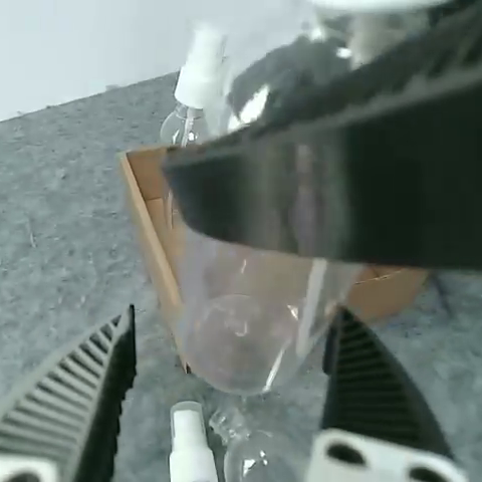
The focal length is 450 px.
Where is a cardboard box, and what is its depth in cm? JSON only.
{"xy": [383, 290], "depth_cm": 29.7}
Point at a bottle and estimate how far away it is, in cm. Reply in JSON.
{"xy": [184, 128], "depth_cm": 31.3}
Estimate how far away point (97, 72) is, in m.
0.562
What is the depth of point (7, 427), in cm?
8.2
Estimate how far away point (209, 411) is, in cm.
28.4
